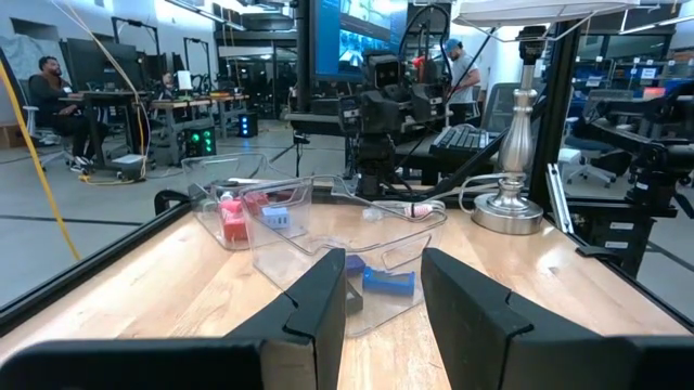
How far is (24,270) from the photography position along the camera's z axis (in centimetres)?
209.4

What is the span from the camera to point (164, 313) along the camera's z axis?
395 mm

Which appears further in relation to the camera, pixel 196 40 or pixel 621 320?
pixel 196 40

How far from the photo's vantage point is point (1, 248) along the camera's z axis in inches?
92.68

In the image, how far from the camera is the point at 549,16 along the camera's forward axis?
1.806ft

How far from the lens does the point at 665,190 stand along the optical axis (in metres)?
0.709

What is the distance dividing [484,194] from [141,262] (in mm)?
628

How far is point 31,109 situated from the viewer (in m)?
3.848

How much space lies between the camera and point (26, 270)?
6.873 feet

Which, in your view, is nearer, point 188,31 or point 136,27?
point 136,27

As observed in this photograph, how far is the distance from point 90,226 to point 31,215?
0.670 metres

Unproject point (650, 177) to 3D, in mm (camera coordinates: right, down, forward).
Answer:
(622, -44, 720)

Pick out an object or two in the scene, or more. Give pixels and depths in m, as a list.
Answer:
- bin [315, 221]: 0.672 m

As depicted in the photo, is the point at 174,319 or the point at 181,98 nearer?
the point at 174,319

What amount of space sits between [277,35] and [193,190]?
5.272 meters

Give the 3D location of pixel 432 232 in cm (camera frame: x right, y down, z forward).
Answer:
(14.8, 6.1, 63.3)

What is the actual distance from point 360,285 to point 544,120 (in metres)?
0.512

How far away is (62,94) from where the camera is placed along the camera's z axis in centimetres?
388.6
